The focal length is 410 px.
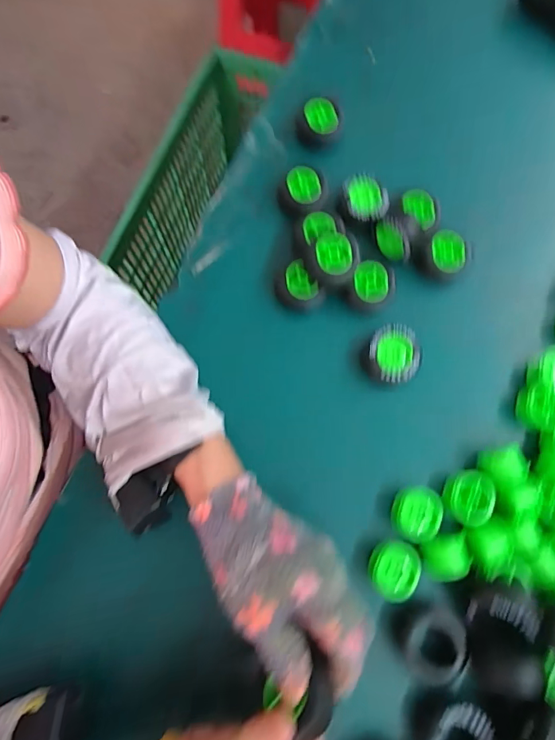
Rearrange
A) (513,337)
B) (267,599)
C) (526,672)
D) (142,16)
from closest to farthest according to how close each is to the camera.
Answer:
(267,599), (526,672), (513,337), (142,16)

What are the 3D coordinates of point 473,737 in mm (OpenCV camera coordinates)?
(137, 256, 282)

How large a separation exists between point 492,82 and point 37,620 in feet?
2.479

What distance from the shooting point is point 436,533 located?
317 mm

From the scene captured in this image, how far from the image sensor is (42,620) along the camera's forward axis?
0.320m

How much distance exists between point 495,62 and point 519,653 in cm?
63.5

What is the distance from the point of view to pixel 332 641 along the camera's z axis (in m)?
0.243

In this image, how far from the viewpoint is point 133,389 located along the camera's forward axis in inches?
11.62

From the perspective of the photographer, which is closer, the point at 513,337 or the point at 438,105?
the point at 513,337

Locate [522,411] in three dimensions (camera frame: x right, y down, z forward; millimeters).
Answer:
(215, 36, 355)

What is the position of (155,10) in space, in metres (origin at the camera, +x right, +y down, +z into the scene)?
(-0.433, -1.278, 1.440)

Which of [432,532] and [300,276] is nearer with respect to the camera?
[432,532]

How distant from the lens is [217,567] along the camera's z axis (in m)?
0.253

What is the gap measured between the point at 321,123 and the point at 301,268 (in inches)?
6.57

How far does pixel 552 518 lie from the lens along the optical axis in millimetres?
319

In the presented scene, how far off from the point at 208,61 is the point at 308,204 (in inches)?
26.39

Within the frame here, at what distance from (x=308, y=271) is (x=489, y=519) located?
25.6 cm

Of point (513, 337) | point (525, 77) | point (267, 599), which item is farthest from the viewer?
point (525, 77)

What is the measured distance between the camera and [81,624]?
0.324 m

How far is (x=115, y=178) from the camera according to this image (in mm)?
1173

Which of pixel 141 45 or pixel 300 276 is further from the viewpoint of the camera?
pixel 141 45

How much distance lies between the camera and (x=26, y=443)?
319 millimetres

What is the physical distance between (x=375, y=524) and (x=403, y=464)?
0.058m
